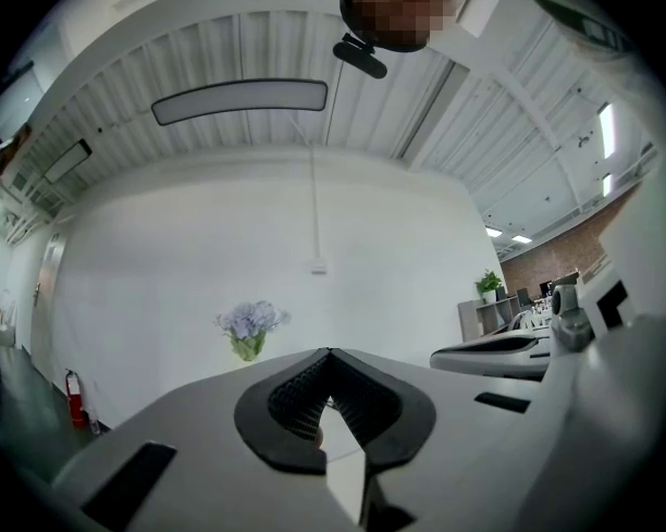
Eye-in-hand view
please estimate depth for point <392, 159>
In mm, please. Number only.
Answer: 1587
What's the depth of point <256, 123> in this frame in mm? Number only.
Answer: 1119
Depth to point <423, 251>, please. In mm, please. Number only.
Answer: 1204
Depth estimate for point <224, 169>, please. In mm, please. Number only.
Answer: 1136
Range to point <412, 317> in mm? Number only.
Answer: 998
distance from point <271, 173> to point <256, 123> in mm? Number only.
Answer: 565
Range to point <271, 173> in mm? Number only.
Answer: 1196
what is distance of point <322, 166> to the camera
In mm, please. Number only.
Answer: 1321
